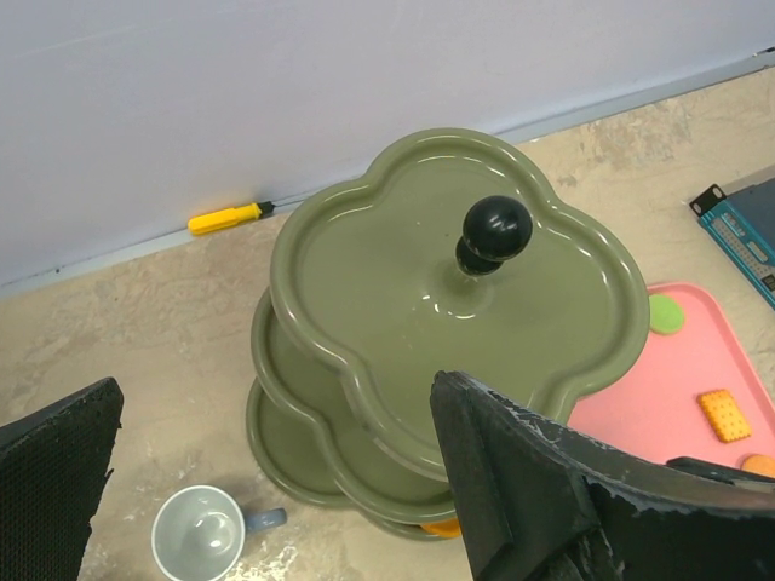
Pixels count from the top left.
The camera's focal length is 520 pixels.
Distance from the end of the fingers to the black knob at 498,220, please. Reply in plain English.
I'd put it at 13.0 cm.
